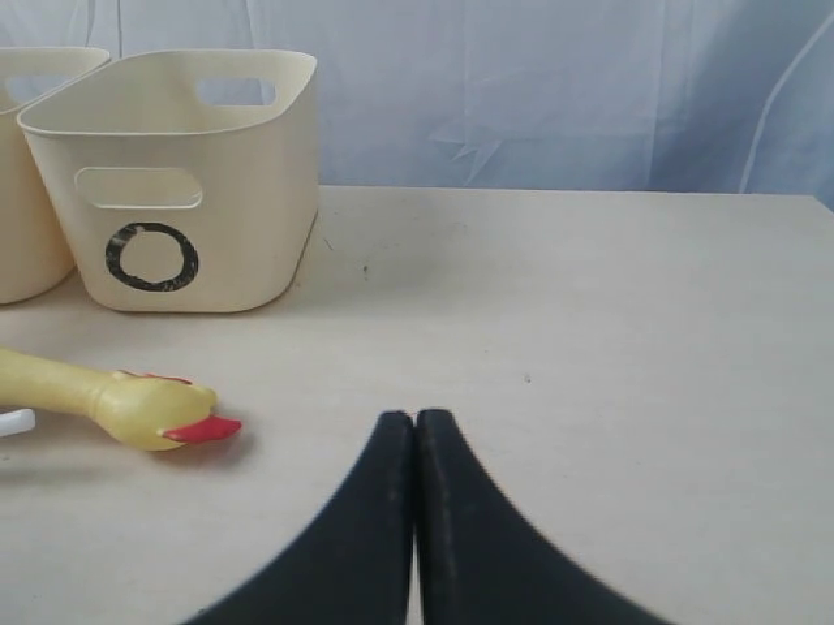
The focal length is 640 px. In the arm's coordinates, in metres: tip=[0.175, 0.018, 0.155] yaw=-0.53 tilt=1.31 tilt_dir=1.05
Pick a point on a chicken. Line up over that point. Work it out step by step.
Chicken: pixel (151, 413)
Where the gripper would land: below the image
Error right in the image ≈ -0.139 m
Error up in the image ≈ 0.164 m
Image right, in the arm's axes = (cos(yaw), sin(yaw)) = (cos(-0.53), sin(-0.53)) = (0.863, -0.506)
Image up, in the arm's axes = (-sin(yaw), cos(yaw)) = (0.506, 0.863)
Move = error right · image right + error up · image up = -0.139 · (0.863, -0.506) + 0.164 · (0.506, 0.863) = (-0.037, 0.212) m
Goal = tip + move = (0.175, 0.018) + (-0.037, 0.212) = (0.138, 0.230) m
Distance to move = √((-0.037)² + 0.212²) = 0.215 m
Already lined up (within 0.02 m)? 0.215 ≥ 0.02, so no
